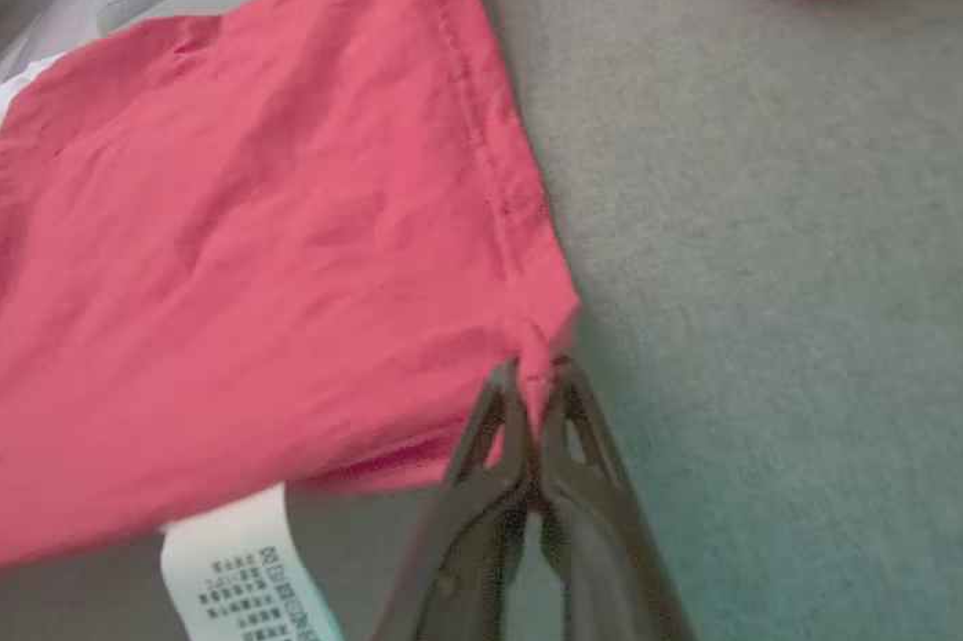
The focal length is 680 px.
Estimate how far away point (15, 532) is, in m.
0.171
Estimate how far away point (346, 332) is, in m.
0.183
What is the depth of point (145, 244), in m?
0.246
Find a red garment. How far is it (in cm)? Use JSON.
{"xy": [199, 306], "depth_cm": 21.8}
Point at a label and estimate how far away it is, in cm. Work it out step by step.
Position in the image: (266, 637)
Opposite edges: (182, 617), (307, 573)
Apparent size = √((307 - 182)² + (617 - 573)²) = 133 px
Real size ≈ 2.3 cm
Depth = focal length · real size / apparent size = 680 · 2.3 / 133 = 11.8 cm
